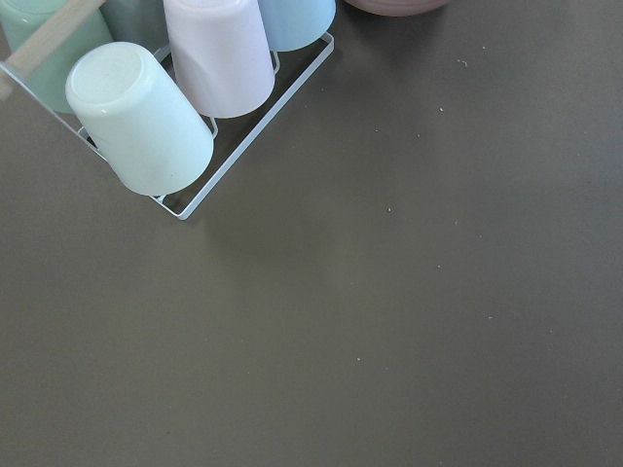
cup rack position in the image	[232, 167]
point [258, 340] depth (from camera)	390 mm
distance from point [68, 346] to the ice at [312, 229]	ice not found
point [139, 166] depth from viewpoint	297 mm
